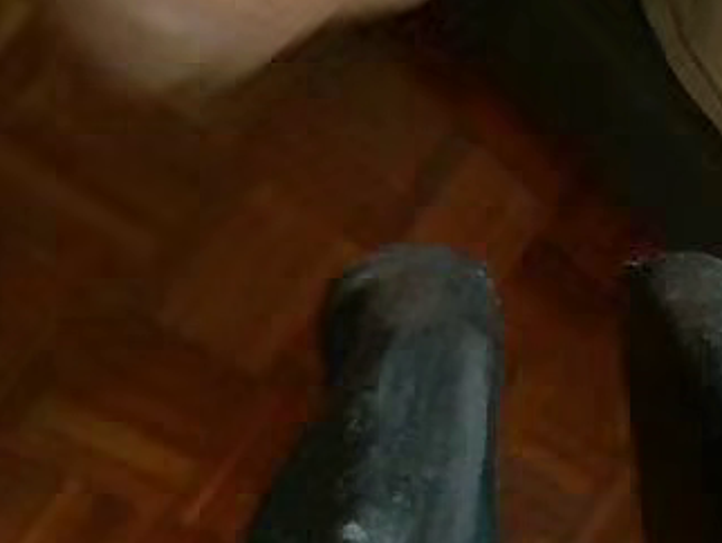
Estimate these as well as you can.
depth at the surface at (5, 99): 64.4 cm
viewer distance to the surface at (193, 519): 82.3 cm
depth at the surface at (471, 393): 7.1 cm
